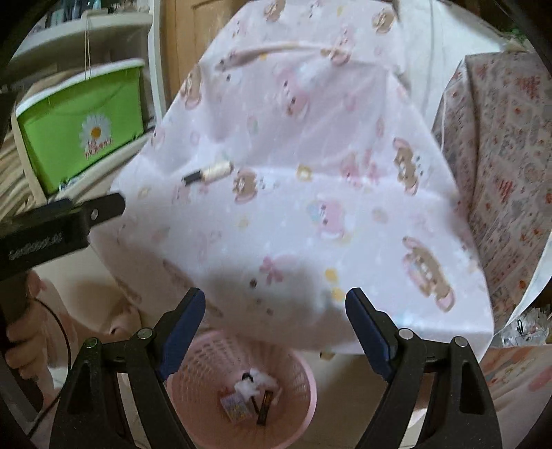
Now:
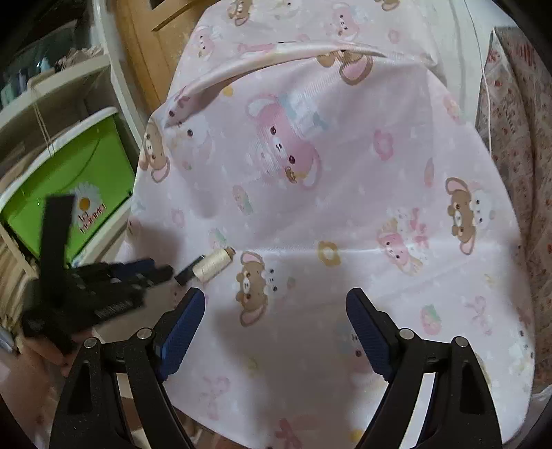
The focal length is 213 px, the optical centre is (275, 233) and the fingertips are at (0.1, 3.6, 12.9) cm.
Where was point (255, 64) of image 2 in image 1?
[285, 46]
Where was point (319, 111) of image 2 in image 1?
[315, 76]
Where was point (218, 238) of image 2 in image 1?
[223, 156]
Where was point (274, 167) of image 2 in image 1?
[281, 104]
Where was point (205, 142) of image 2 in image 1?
[237, 85]
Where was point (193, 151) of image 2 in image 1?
[226, 89]
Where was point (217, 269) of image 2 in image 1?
[219, 174]
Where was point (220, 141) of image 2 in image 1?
[247, 85]
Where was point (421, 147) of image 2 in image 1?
[374, 109]
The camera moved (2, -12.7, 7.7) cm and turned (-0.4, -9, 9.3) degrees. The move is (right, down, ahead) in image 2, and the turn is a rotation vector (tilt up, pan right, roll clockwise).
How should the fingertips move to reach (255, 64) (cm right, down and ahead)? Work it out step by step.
In image 1: (285, 46)
Lens distortion: too large to triangulate
Depth ≈ 13.4 cm
Right of the camera ≈ -1.7 cm
Down from the camera ≈ -13.9 cm
Offset = (right, down, depth) - fingertips = (-1.7, -13.9, 13.4) - (0.1, 3.6, 12.9) = (-1.8, -17.5, 0.5) cm
Is that point where the fingertips would close? no
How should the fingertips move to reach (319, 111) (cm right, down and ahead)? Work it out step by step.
In image 1: (315, 76)
Lens distortion: too large to triangulate
Depth ≈ 13.7 cm
Right of the camera ≈ 3.2 cm
Down from the camera ≈ -9.1 cm
Offset = (right, down, depth) - fingertips = (3.2, -9.1, 13.7) - (0.1, 3.6, 12.9) = (3.1, -12.7, 0.8) cm
Is that point where the fingertips would close? no
